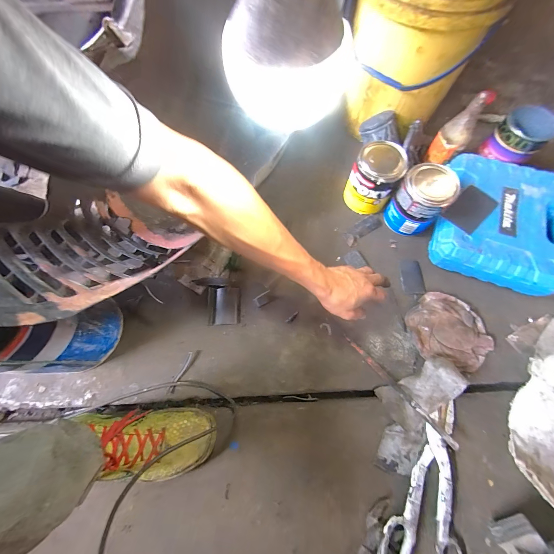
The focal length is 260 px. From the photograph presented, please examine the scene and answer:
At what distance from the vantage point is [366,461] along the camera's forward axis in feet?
1.478

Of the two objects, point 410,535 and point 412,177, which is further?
point 412,177

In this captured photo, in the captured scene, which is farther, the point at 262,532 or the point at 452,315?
the point at 452,315

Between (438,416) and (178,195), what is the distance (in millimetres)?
550

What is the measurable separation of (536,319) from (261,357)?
56.4 centimetres

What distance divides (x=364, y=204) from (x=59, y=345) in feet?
2.071

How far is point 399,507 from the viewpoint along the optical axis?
0.418 metres

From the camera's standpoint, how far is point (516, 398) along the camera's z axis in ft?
1.495

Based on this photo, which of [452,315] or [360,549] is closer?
[360,549]

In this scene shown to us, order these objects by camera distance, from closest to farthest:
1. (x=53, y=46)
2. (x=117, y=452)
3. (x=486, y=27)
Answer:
(x=53, y=46) < (x=117, y=452) < (x=486, y=27)

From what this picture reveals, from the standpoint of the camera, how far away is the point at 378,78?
0.538 metres

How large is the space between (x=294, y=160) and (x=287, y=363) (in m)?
0.497

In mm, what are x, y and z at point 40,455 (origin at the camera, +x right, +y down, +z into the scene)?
(-265, 200, 289)

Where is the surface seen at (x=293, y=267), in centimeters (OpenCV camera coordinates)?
(2.2, -1.2, 33.2)

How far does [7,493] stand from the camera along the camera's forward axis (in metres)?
0.237

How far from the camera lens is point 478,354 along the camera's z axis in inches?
19.51

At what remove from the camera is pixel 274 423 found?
473 millimetres

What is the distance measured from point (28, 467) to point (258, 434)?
0.314m

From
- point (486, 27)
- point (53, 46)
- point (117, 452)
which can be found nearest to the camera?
point (53, 46)

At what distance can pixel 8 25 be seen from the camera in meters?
0.129

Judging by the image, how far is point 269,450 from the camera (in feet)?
1.510

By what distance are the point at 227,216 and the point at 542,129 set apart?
73.5cm

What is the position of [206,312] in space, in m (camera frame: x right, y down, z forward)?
(-0.150, 0.075, 0.550)
